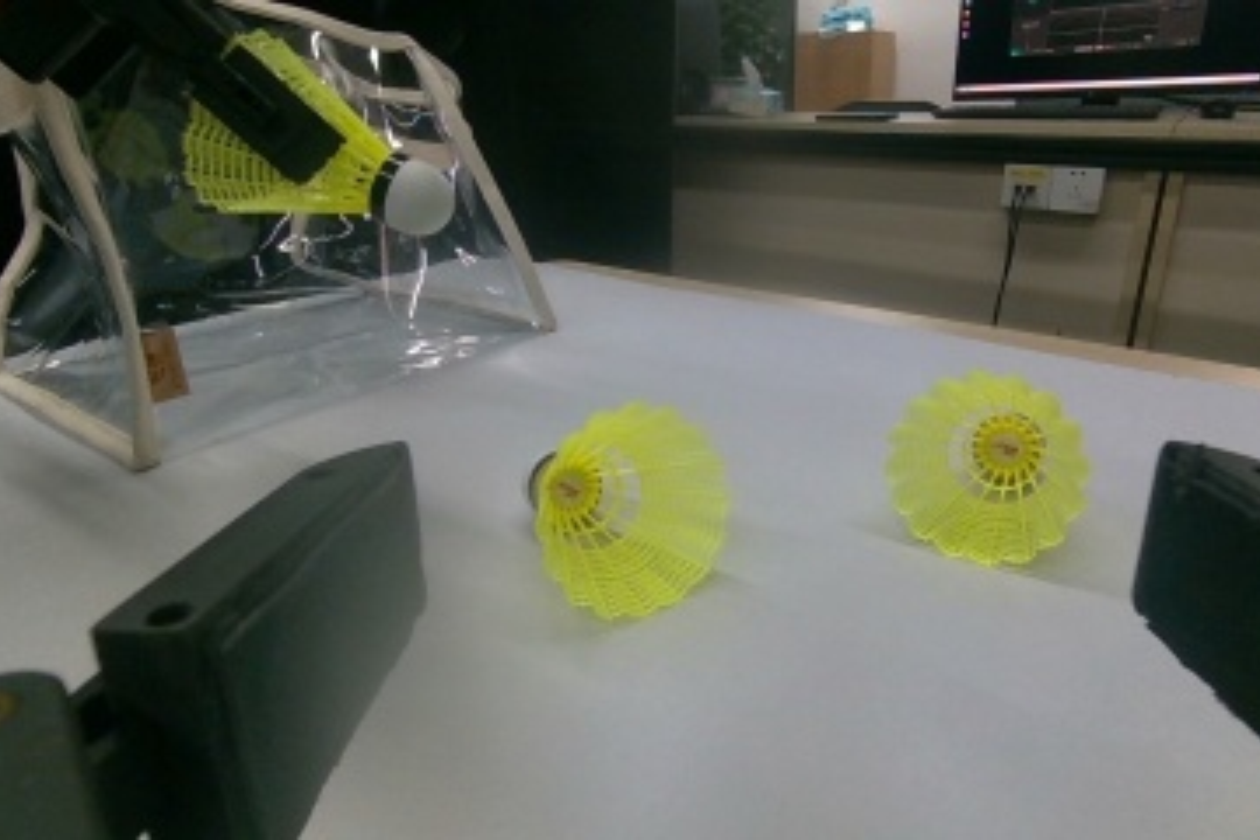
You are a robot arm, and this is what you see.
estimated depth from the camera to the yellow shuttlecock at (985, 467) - 26.0 cm
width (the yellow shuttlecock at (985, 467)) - 6.1 cm
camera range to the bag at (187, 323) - 37.6 cm
